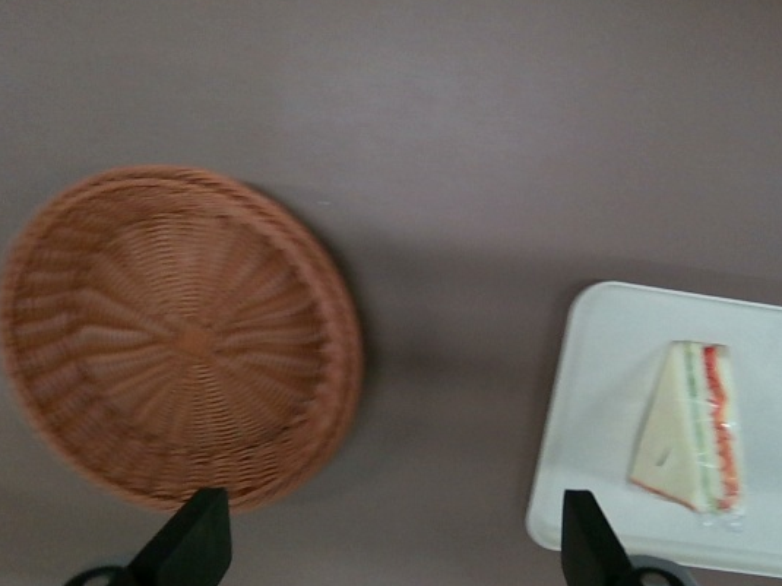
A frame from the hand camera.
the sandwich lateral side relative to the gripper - Right
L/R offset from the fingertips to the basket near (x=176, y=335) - Left by 21.7 cm
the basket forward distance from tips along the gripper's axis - 32.9 cm
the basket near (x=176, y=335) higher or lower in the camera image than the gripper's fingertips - Higher
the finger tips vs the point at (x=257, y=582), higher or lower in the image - Higher
